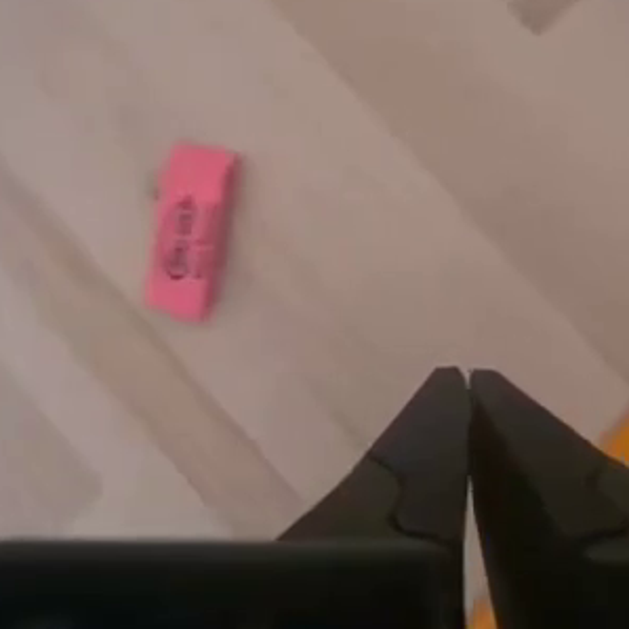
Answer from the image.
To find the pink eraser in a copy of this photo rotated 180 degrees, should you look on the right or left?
Right.
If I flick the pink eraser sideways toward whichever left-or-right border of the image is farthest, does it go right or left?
Right.
